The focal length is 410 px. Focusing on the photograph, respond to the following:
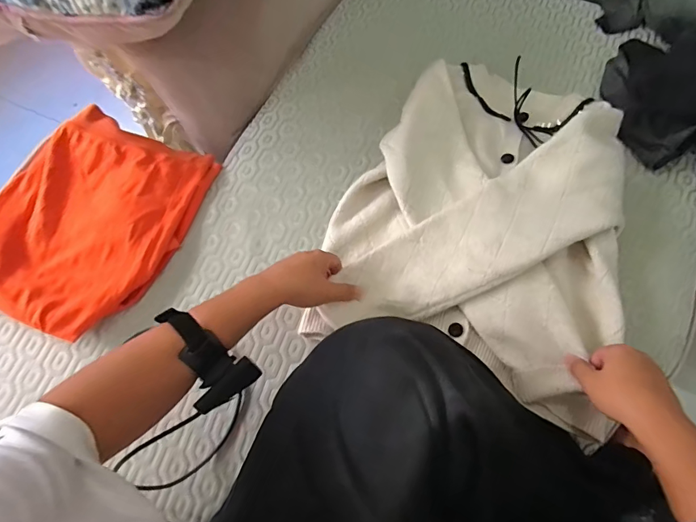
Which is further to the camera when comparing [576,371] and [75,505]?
[576,371]

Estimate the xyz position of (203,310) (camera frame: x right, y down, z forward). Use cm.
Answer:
(-14.7, 5.1, 43.3)

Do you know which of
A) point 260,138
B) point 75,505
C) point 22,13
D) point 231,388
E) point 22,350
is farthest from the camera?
point 260,138

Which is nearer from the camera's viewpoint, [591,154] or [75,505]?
[75,505]

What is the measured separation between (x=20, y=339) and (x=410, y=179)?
1.897ft

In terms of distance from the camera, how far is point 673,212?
55.9cm

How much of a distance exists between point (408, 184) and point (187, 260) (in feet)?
1.11

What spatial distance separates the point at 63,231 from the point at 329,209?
0.38 metres

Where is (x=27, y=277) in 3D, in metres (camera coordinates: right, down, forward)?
(-0.418, 0.021, 0.568)

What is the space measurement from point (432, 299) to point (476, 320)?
0.208 ft

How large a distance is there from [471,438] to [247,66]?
65.6 cm

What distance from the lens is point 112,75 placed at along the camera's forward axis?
70.8 cm

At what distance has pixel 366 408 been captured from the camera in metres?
0.36

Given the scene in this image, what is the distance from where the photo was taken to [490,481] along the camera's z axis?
387 millimetres

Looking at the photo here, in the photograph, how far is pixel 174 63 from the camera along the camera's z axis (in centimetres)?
63.5

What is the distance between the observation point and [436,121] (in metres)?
0.59

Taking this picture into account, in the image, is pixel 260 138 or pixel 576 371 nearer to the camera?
pixel 576 371

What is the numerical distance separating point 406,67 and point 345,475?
656 mm

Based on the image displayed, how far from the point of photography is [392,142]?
0.59 meters

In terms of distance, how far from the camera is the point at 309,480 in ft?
1.24

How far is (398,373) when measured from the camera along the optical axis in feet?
1.18

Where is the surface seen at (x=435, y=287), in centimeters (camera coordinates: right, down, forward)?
(11.6, 3.5, 52.6)

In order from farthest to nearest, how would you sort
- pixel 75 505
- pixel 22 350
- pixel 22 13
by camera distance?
1. pixel 22 350
2. pixel 22 13
3. pixel 75 505
